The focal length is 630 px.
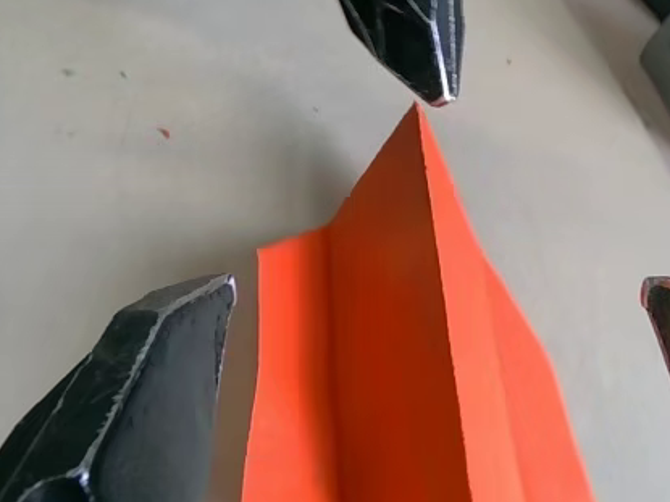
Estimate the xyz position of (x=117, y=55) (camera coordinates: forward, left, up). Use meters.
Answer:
(0.213, 0.071, 0.065)

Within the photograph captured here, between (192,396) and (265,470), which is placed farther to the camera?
(265,470)

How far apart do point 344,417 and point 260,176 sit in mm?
89

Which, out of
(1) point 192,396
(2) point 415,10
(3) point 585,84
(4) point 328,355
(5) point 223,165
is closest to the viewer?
(1) point 192,396

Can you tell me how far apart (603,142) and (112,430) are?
301mm

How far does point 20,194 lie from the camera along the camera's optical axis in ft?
0.586

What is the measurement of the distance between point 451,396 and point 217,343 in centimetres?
5.0

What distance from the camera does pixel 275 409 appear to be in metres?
0.157

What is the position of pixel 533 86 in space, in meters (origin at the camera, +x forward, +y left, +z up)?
(0.313, -0.102, 0.085)

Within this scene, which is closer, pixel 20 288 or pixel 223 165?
pixel 20 288

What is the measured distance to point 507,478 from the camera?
120 millimetres

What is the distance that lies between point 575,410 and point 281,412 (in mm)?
92

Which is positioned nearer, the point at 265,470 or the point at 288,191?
the point at 265,470

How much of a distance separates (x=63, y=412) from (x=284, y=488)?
88 mm

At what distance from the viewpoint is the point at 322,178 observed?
0.223 m

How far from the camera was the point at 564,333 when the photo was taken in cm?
20.7

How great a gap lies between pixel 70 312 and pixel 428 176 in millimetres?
98

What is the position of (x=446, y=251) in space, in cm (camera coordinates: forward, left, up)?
(14.9, -2.7, 0.0)

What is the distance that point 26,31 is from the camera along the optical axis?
20.1 centimetres

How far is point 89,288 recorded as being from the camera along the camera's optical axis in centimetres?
17.4

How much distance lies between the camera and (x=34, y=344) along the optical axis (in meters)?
0.160

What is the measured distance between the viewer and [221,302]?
101 mm

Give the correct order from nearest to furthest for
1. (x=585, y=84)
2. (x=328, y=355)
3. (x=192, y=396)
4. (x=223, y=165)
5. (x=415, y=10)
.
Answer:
(x=192, y=396) < (x=415, y=10) < (x=328, y=355) < (x=223, y=165) < (x=585, y=84)
